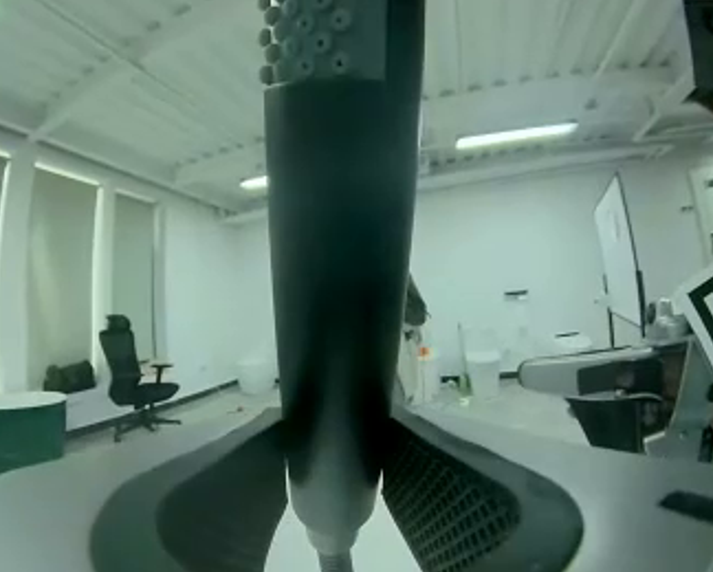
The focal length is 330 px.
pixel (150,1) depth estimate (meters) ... 1.3
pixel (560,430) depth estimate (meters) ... 2.4
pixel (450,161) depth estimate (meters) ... 4.3
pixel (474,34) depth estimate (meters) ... 1.9
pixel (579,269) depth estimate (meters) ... 3.8
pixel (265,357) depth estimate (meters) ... 4.5
